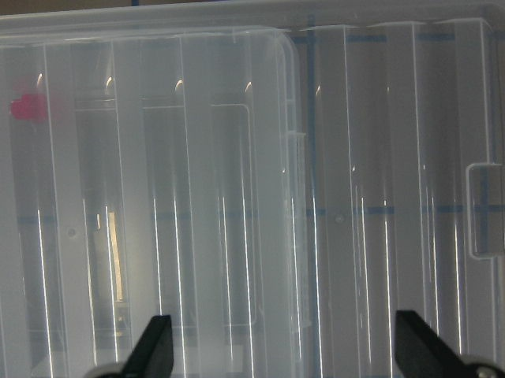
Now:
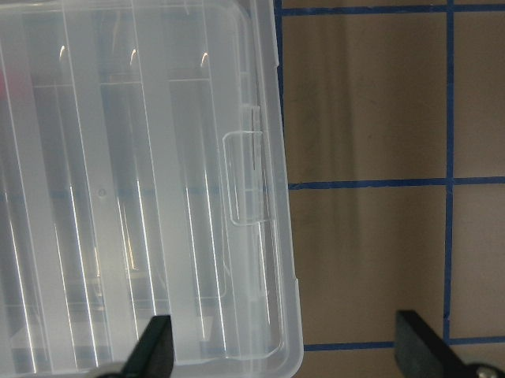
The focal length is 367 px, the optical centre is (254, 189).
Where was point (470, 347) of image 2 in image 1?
out of view
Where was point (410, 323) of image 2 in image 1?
on the gripper
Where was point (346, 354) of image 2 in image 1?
out of view
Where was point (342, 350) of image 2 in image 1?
out of view
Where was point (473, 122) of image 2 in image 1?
out of view
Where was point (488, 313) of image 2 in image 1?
out of view
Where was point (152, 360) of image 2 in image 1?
on the gripper
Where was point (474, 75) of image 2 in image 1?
out of view
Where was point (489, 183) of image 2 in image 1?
out of view
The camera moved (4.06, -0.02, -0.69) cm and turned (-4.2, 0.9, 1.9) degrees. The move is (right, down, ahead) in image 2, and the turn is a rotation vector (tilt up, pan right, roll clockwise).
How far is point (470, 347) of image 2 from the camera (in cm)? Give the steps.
Match in image 1: out of view, so can't triangulate
Estimated depth ≈ 54.1 cm
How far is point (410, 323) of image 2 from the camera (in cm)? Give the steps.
Match in image 1: it moves with the camera, so can't triangulate
Estimated depth ≈ 13.3 cm
